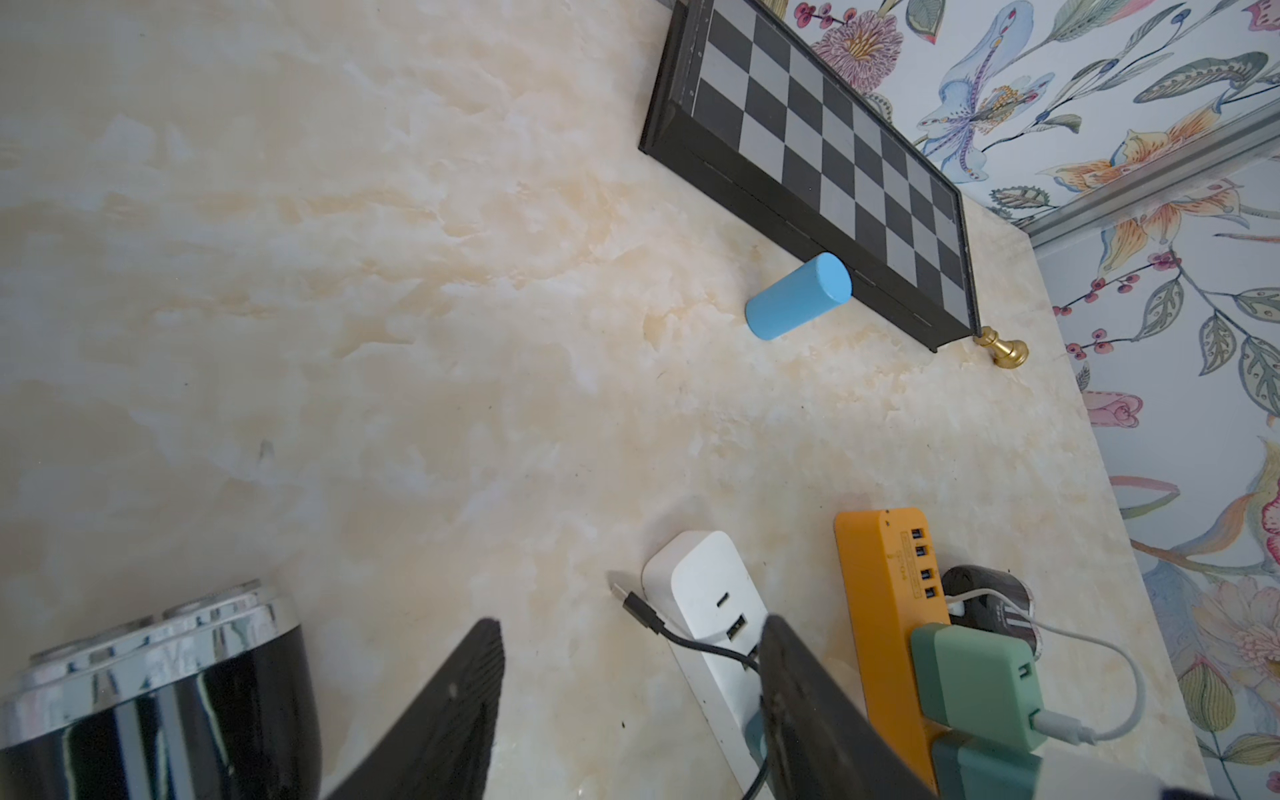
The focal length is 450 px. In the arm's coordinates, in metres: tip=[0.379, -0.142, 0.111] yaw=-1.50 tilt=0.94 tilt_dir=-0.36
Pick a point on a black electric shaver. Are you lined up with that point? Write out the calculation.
Black electric shaver: at (159, 699)
Going straight down, the gripper lands at: (509, 609)
Gap right in the picture ≈ -0.090 m
Gap up in the picture ≈ -0.013 m
Picture right, in the arm's axes = (cos(yaw), sin(yaw)) = (cos(-1.50), sin(-1.50)) = (0.071, -0.997)
Picture up, in the arm's axes = (-sin(yaw), cos(yaw)) = (0.997, 0.071)
Move = gap right * picture right + gap up * picture up = -0.090 * (0.071, -0.997) + (-0.013) * (0.997, 0.071) = (-0.019, 0.089) m
New position = tip + move = (0.379, -0.142) + (-0.019, 0.089) = (0.360, -0.053) m
Length of the move = sqrt((-0.019)^2 + 0.089^2) = 0.091 m
Lined up (within 0.02 m)? 0.091 >= 0.02, so no
